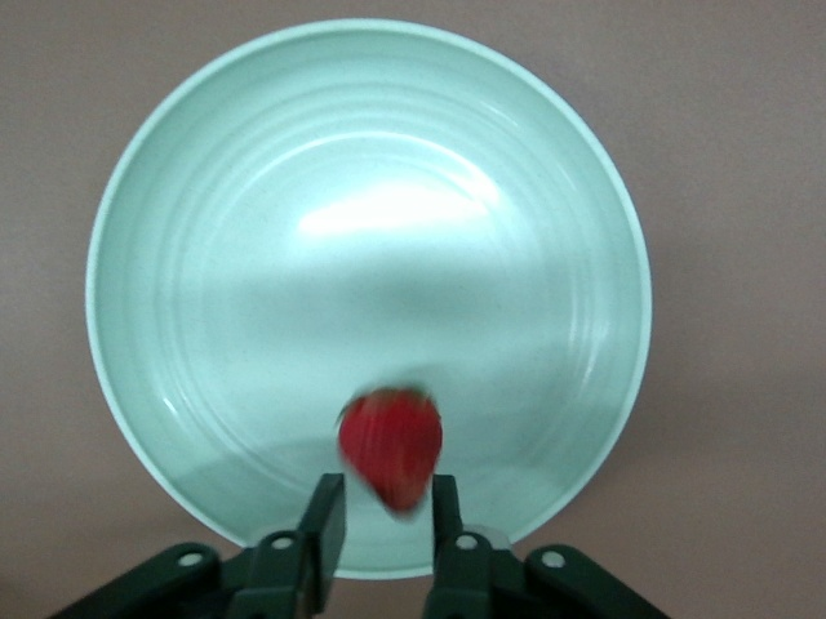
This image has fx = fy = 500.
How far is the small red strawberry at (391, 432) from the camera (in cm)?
16.2
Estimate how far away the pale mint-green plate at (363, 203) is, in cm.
17.2
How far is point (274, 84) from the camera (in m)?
0.173
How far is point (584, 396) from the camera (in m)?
0.186
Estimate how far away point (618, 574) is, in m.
0.215
